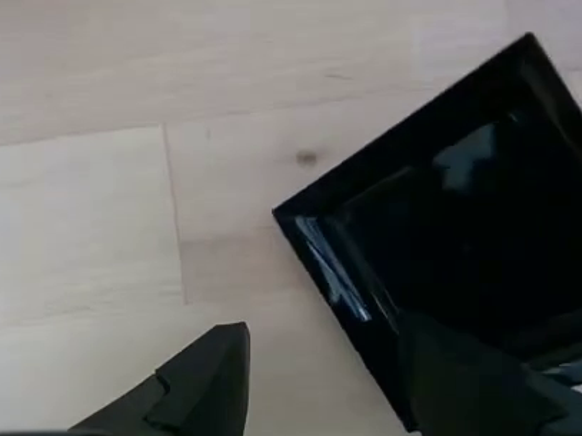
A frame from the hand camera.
[request] Tell me whether the small square plate at <502, 230> sits left of the fingers. Answer in JSON.
[reply] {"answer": false}
[request] From the camera's perspective on the wrist, up or down to point at the small square plate at <502, 230>? Answer in JSON.
[reply] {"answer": "up"}
